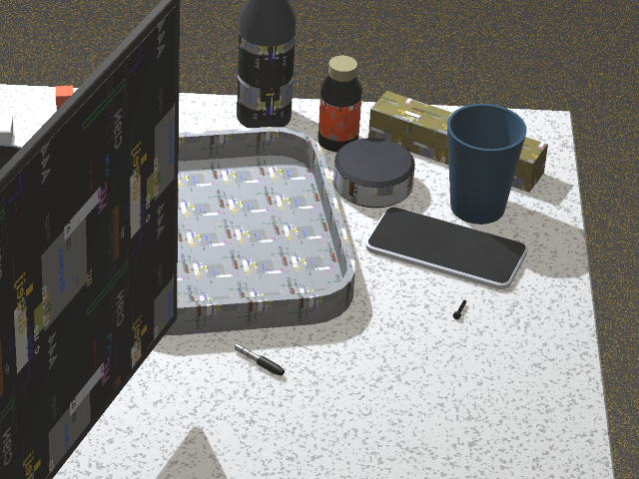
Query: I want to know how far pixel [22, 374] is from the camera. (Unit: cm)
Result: 181 cm
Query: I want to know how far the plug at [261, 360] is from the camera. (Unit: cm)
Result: 216 cm
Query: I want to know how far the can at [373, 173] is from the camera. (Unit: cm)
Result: 236 cm
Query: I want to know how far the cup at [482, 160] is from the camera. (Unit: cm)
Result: 229 cm
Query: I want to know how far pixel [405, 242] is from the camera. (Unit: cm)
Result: 231 cm
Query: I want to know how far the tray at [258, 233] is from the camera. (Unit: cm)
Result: 232 cm
